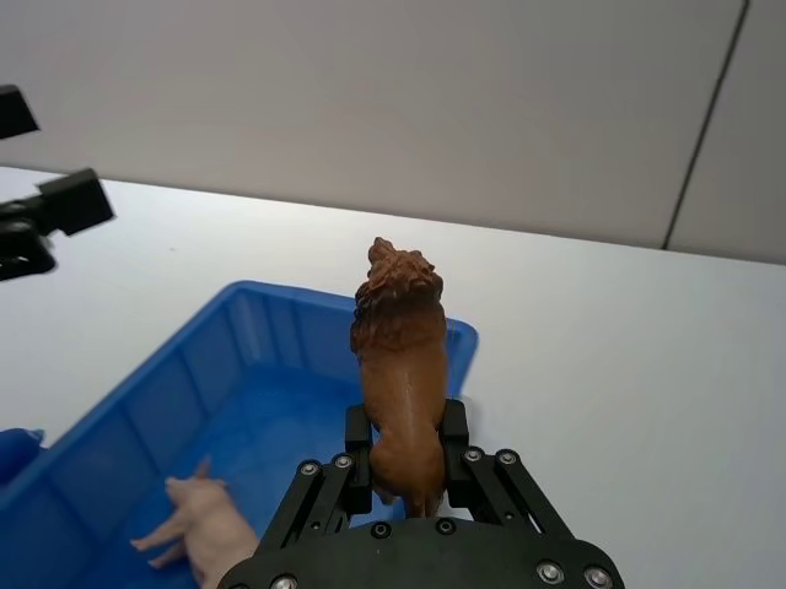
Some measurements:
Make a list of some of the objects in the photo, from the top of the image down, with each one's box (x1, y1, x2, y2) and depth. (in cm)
1. blue plastic object: [0, 282, 478, 589], 36.4 cm
2. pink pig figurine: [130, 460, 258, 589], 24.5 cm

